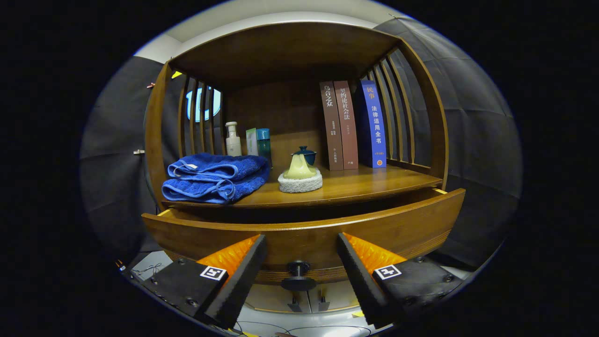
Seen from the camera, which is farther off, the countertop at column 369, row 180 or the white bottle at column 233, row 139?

white bottle

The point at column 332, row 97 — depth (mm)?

328

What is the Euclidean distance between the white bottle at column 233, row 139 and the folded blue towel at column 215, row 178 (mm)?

243

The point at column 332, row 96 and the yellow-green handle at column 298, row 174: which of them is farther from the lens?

point at column 332, row 96

